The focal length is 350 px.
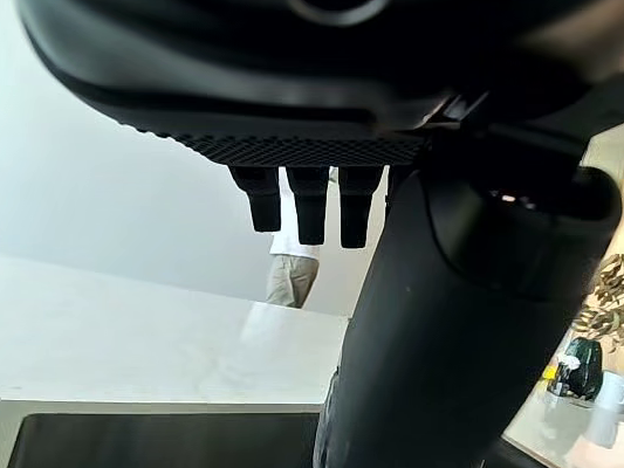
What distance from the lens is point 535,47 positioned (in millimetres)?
43

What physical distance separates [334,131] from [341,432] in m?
0.062

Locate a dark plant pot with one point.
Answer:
(584, 359)

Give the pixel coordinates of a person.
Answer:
(293,269)

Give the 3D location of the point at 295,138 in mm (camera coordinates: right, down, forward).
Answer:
(-3, -18, 67)

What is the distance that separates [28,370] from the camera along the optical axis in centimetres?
36.2

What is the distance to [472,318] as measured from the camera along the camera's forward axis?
5.5cm

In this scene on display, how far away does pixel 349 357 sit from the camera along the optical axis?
7.3cm

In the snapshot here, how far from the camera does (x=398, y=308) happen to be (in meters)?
0.060

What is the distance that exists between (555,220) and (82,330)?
554 millimetres

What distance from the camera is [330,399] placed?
8.4 cm

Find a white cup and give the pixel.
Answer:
[615, 390]

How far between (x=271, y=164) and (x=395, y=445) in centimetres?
6.8

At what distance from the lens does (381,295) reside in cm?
6.3

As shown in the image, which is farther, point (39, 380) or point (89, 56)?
point (39, 380)

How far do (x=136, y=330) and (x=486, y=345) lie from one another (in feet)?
1.832

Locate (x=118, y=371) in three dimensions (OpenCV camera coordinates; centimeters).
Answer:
(-21.3, 15.2, 41.0)

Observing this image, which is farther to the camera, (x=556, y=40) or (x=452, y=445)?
(x=452, y=445)

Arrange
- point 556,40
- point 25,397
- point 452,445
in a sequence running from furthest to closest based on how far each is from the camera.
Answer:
point 25,397, point 452,445, point 556,40

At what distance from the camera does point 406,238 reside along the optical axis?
58mm
